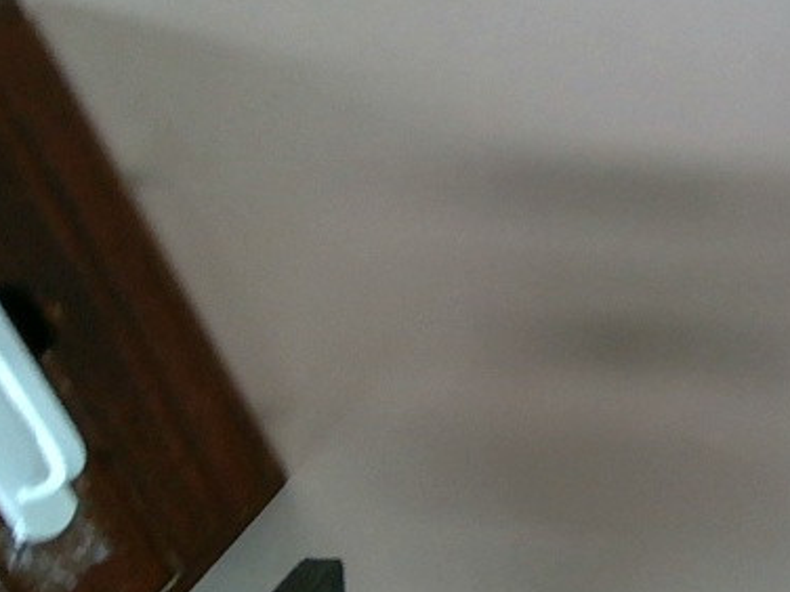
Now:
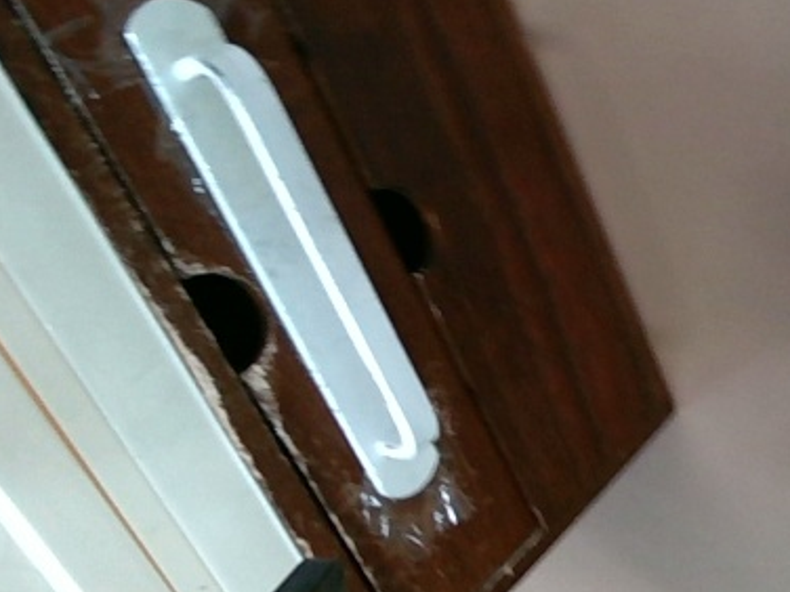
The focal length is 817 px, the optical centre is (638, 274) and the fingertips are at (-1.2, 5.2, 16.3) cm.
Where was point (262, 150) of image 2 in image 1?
out of view
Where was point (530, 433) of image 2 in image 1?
[158, 492]
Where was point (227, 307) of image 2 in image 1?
out of view
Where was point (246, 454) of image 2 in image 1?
out of view
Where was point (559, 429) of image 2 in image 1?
[185, 490]
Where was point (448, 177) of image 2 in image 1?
[67, 279]
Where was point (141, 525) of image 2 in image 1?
out of view
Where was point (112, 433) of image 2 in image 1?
out of view
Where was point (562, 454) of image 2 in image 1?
[191, 510]
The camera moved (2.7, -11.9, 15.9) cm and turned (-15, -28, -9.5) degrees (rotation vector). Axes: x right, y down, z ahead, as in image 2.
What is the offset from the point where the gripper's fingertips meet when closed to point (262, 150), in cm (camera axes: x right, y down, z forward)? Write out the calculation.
In image 1: out of view, so can't triangulate
Depth by eye ~ 27.8 cm
Right of the camera = (x - centre x) * depth / focal length = (262 - 638) * 27.8 / 817 = -12.8 cm
Down from the camera = (y - centre y) * depth / focal length = (150 - 274) * 27.8 / 817 = -4.2 cm
From the fingertips = (right, down, depth) - fingertips = (-12.8, -4.2, 27.8) - (-1.2, 5.2, 16.3) = (-11.6, -9.4, 11.5) cm
Between the fingers? no
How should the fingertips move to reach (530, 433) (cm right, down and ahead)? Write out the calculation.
In image 1: (158, 492)
Lens distortion: small
Without the rotation = (158, 492) rotated by (15, 28, 9.5) degrees = (601, 217)
Parallax in y = 217 - 433 = -216 px
Pixels from centre = 217 - 274 = -57 px
Depth = (focal length * move down - pixels from centre * move ahead) / parallax = (817 * (-11.9) - (-57) * 15.9) / (-216) = (-9722.3 - (-906.3)) / (-216) = -8816 / (-216) = 40.8 cm
Right of the camera = (x - centre x) * depth / focal length = (530 - 638) * 40.8 / 817 = -5.4 cm
Down from the camera = (y - centre y) * depth / focal length = (433 - 274) * 40.8 / 817 = 7.9 cm
From the fingertips = (right, down, depth) - fingertips = (-5.4, 7.9, 40.8) - (-1.2, 5.2, 16.3) = (-4.2, 2.7, 24.5) cm
Between the fingers? no
